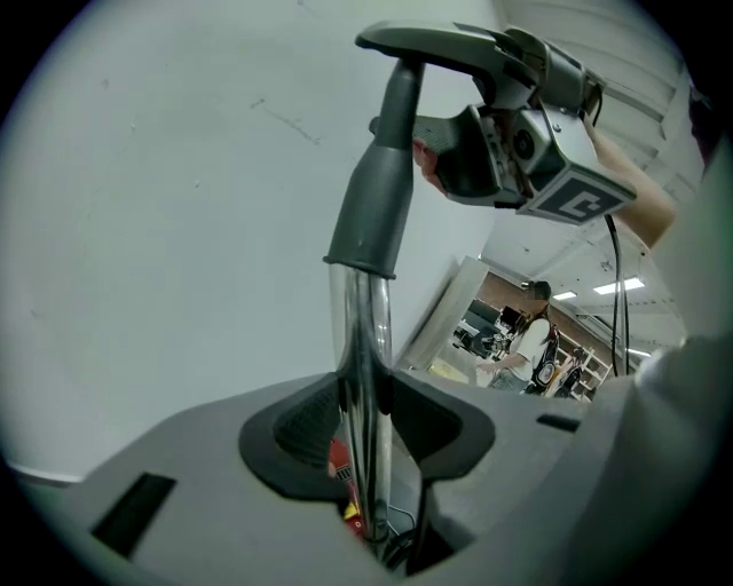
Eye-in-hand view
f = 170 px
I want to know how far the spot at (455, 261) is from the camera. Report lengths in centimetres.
87.5cm
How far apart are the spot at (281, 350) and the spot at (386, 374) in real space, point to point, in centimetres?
26.1cm
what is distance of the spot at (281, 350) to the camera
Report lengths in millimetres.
290mm
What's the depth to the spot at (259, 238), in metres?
0.185m
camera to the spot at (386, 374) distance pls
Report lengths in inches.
3.9in
